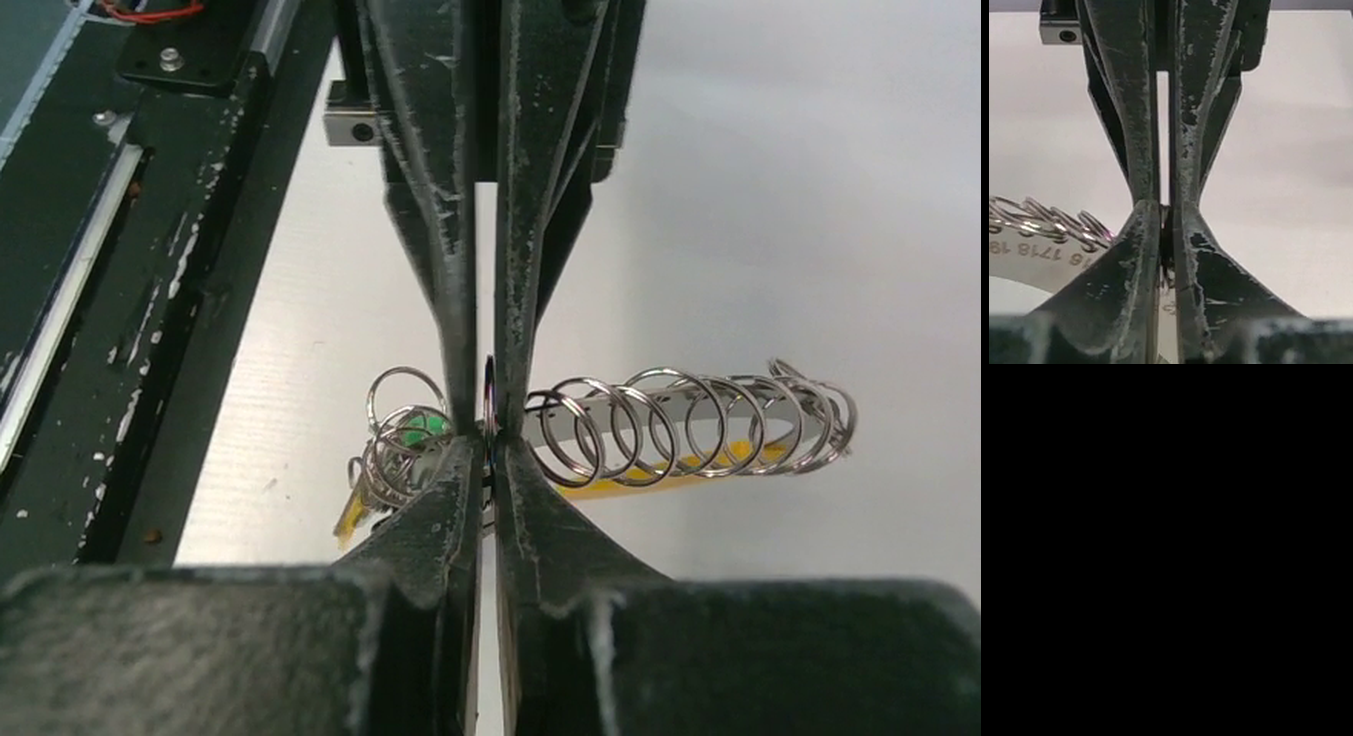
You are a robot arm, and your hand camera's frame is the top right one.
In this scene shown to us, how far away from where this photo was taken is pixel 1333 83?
0.532 m

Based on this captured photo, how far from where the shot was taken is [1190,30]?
0.143m

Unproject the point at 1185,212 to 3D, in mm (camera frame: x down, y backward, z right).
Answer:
(7, -134, 3)

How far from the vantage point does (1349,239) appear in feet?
1.287

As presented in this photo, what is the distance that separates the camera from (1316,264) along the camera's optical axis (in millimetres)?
378

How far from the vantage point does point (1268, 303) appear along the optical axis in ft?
0.280

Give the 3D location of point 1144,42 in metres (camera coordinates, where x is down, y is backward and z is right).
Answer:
(-0.035, -0.145, -0.007)

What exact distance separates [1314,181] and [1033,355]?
0.419 metres

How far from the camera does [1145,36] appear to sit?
0.144 m

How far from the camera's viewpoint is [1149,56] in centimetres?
14.6

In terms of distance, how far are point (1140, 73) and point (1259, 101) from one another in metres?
0.380

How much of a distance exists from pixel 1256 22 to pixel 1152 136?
0.214ft

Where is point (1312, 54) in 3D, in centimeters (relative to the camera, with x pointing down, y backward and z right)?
(-12.5, -57.0, 13.8)

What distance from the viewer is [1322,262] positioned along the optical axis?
379 millimetres

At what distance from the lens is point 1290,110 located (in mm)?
504
